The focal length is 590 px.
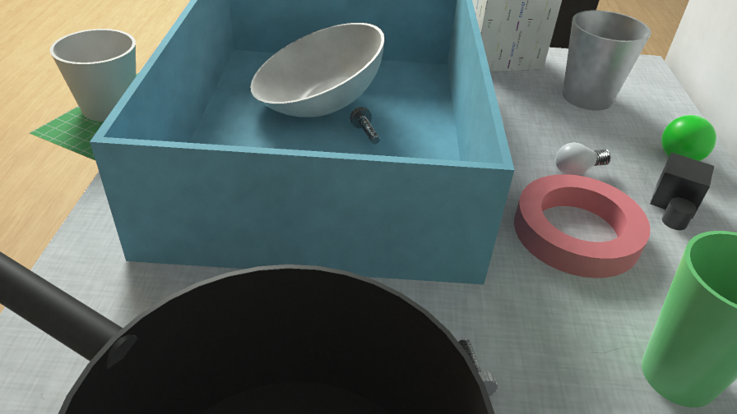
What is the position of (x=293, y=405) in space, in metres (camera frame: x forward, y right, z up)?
(0.397, -0.051, -0.133)

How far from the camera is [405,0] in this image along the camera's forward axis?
2.426 ft

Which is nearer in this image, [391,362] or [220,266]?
[391,362]

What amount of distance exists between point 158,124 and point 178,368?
257 millimetres

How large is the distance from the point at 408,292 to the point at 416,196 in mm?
91

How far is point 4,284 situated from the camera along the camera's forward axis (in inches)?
12.12

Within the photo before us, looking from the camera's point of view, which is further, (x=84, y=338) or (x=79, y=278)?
(x=79, y=278)

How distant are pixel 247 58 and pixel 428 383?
1.832 feet

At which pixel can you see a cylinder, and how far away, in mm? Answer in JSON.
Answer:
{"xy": [679, 213], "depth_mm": 552}

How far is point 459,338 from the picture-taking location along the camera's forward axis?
1.484 ft

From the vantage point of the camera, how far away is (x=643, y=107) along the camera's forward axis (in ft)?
2.427

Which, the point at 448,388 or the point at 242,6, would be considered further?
the point at 242,6

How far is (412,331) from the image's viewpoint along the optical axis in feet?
1.102

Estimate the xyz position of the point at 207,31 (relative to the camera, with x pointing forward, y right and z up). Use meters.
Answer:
(0.664, -0.180, 0.197)

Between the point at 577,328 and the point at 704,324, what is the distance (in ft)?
0.370

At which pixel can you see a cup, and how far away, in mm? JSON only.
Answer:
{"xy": [601, 57], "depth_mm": 673}

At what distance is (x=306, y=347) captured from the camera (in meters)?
0.387

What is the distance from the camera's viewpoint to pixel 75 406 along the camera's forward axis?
0.904ft

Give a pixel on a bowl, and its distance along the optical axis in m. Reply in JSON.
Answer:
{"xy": [321, 71], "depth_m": 0.718}

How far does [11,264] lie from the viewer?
12.47 inches
